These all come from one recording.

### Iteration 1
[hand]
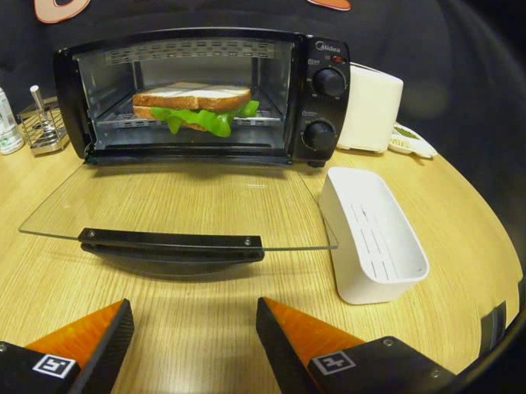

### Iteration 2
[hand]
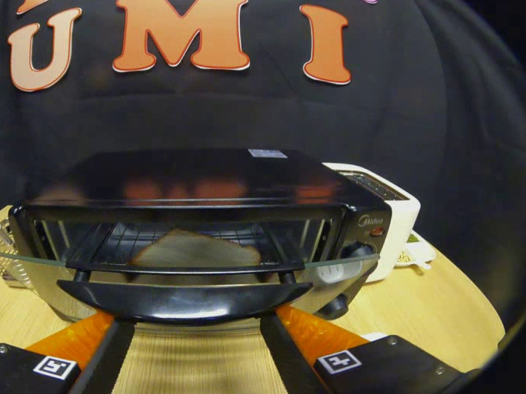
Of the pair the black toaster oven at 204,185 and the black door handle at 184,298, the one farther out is the black toaster oven.
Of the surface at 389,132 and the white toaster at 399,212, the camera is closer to the white toaster at 399,212.
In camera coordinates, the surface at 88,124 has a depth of 49.2 cm.
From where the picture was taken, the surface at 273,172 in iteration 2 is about 23.9 cm away.
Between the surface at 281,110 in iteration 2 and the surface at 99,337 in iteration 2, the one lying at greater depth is the surface at 281,110 in iteration 2.
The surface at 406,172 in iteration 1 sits 36.4 cm from the camera.
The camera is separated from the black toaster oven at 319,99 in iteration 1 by 25.6 cm.
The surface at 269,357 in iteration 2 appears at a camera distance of 21.5 cm.
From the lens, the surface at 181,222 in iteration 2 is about 15.5 cm away.
